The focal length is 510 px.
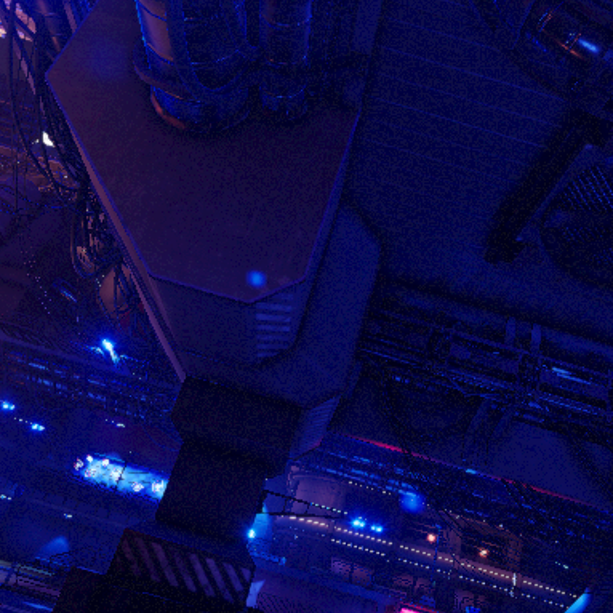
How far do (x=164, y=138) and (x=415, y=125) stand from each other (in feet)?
16.8

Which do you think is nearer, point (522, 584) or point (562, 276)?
point (562, 276)

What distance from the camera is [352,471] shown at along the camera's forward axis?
99.8 feet

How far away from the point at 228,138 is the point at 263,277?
3100 mm

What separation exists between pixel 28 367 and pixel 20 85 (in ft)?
151

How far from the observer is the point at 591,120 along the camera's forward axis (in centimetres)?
941

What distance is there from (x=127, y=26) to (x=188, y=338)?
6475 millimetres

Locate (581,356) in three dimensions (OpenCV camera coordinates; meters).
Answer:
(8.85, 1.65, 16.05)

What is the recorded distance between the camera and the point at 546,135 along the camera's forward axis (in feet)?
34.8

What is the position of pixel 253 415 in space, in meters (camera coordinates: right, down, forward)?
(-1.26, 2.67, 12.16)

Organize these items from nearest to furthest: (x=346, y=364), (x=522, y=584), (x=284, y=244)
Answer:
(x=284, y=244) < (x=346, y=364) < (x=522, y=584)

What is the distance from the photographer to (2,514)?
36857 mm

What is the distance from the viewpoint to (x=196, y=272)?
343 inches

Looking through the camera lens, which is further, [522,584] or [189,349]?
[522,584]

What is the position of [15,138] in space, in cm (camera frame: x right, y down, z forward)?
(-3289, -1848, 6241)

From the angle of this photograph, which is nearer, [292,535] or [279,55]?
[279,55]

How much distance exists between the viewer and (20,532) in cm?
3694

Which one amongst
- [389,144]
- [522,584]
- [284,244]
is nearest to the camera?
[284,244]

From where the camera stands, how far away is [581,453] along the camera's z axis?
15624 mm

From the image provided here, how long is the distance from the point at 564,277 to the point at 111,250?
16.5 meters

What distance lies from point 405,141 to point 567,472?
38.6 feet

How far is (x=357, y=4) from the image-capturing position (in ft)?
30.5

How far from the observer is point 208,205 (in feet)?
30.9
